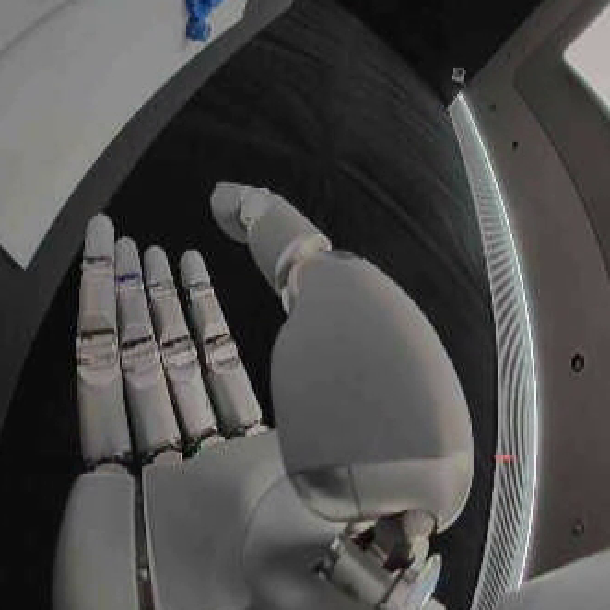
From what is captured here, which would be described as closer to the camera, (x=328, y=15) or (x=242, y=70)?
(x=242, y=70)

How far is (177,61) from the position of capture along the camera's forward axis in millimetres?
184

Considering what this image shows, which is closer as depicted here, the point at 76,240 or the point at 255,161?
the point at 76,240

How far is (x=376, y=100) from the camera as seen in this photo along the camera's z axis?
134.1cm

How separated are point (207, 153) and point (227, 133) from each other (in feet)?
0.37

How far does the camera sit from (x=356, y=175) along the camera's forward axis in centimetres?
101.4

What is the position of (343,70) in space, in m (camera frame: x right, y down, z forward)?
(0.277, -1.138, 1.251)

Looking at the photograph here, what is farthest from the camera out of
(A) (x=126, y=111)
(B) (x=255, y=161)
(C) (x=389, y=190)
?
(C) (x=389, y=190)

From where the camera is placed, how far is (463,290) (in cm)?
127.7

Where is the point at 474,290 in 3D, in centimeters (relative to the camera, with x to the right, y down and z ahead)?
(106.0, -6.0, 136.3)

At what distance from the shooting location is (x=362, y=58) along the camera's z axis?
1.47m

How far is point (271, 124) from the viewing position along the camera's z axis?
0.85 meters

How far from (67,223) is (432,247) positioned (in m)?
1.37

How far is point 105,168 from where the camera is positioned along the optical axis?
17.6 cm

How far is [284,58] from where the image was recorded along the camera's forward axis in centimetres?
101.0

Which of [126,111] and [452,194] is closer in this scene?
[126,111]

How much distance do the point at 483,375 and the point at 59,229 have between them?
5.566ft

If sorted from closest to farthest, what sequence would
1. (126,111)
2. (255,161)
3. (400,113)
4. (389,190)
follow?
1. (126,111)
2. (255,161)
3. (389,190)
4. (400,113)

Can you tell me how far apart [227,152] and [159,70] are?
0.62 m

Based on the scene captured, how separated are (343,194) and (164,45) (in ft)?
2.81

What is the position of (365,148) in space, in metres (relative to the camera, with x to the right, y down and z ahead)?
(0.314, -0.607, 1.108)

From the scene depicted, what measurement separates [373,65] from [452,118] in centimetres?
136.2

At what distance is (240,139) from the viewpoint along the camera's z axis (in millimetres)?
766
